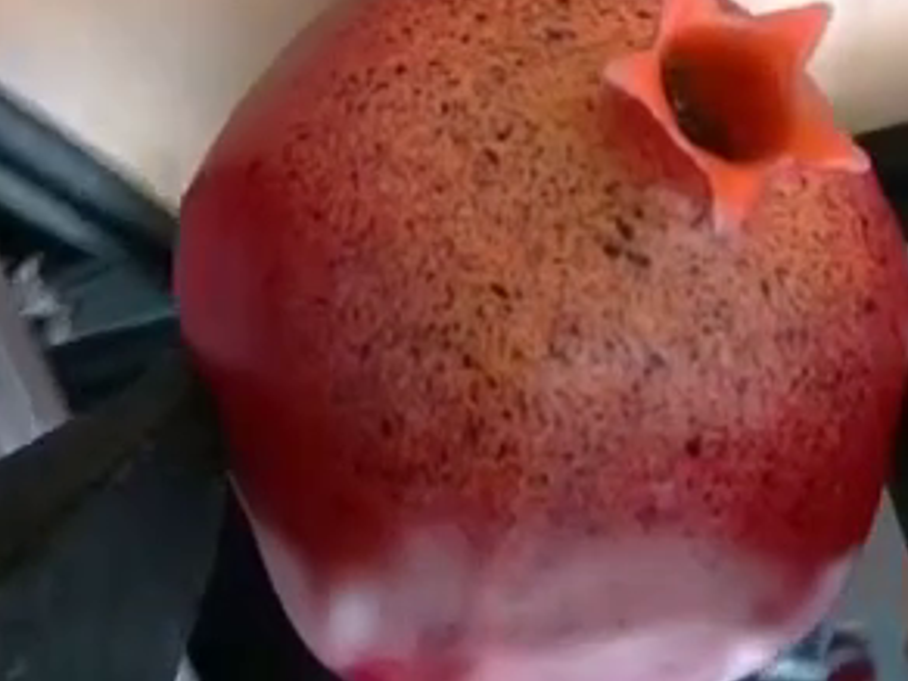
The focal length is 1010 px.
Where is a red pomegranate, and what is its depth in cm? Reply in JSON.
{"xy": [542, 300], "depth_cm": 8.2}
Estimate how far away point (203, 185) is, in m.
0.096
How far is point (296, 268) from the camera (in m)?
0.087
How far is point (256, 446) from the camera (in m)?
0.093
